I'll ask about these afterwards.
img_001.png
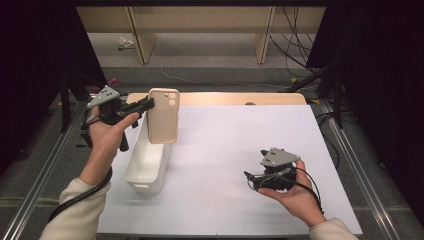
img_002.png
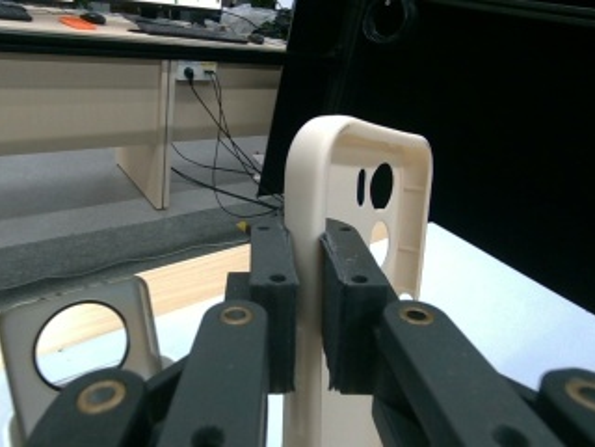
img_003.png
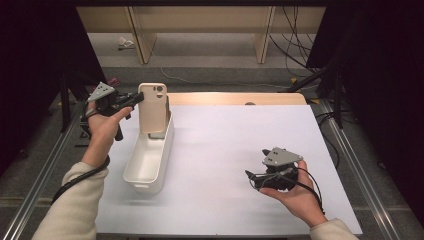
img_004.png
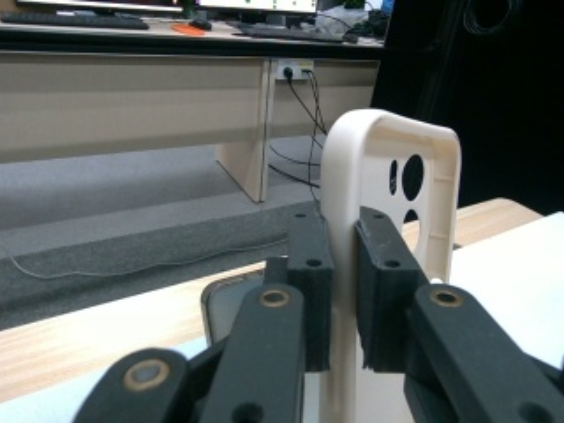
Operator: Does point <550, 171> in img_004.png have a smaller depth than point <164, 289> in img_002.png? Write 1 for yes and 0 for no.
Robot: 0
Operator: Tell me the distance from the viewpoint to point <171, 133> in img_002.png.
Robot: Roughly 1.66 m
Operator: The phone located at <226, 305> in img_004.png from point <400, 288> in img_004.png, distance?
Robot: Roughly 0.13 m
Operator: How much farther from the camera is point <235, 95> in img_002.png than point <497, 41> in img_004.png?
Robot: 0.55 m
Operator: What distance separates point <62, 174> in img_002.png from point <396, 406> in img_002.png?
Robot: Roughly 2.28 m
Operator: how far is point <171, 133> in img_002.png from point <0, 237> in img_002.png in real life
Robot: Roughly 0.78 m
